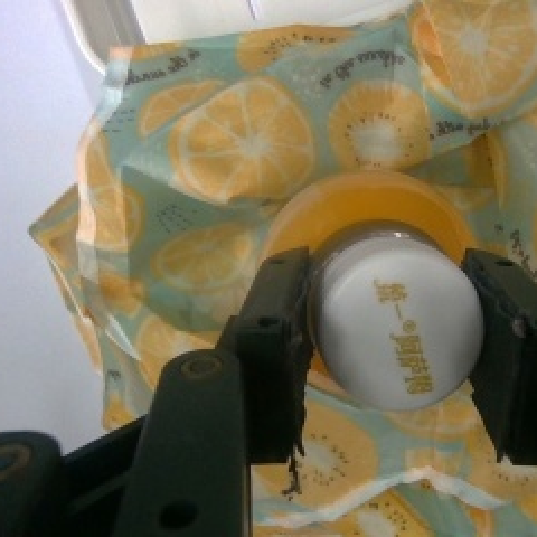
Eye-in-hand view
Question: 58 millimeters: is the white cap at x=394, y=303 wider than that? Return JSON.
Answer: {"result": false}

Question: Tell me how far into the scene the white cap at x=394, y=303 sits, measured from the camera. Give it in millimeters. Return JSON.
Answer: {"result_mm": 87}

